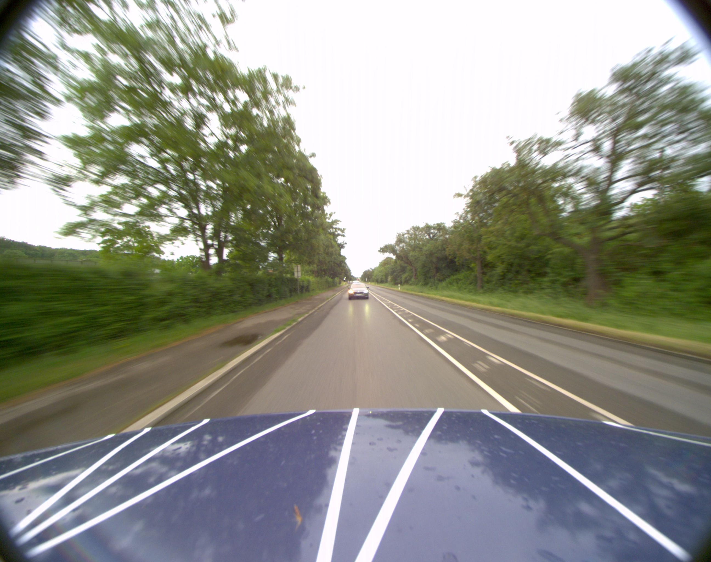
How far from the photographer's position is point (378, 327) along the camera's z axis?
889 cm

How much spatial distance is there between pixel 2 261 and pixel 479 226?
26.0 m

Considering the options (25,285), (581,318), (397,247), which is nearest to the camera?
(25,285)

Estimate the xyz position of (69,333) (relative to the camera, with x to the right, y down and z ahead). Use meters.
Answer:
(-5.99, 1.03, 5.20)

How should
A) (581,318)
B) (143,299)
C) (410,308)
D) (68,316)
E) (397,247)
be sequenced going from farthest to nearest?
(397,247)
(410,308)
(581,318)
(143,299)
(68,316)

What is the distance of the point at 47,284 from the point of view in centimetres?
482

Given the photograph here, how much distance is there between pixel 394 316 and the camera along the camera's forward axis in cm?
1142

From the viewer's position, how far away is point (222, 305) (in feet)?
37.0

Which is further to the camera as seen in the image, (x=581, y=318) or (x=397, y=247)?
(x=397, y=247)

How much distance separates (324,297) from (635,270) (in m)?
20.6

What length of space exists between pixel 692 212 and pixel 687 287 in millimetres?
3558

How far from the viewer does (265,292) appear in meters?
15.8

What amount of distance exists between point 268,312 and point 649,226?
1754 cm

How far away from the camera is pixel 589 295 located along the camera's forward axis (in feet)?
39.4

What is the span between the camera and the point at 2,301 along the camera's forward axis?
427 centimetres

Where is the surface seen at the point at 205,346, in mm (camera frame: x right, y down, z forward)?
(-3942, 1622, 6480)

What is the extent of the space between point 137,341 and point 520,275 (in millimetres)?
21622

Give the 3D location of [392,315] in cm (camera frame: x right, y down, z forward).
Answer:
(165, 148, 1156)

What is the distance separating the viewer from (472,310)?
1429 cm

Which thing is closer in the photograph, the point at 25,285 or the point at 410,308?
the point at 25,285

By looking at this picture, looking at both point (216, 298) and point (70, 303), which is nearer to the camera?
point (70, 303)

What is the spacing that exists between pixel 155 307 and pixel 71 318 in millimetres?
1814

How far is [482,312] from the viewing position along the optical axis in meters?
13.2
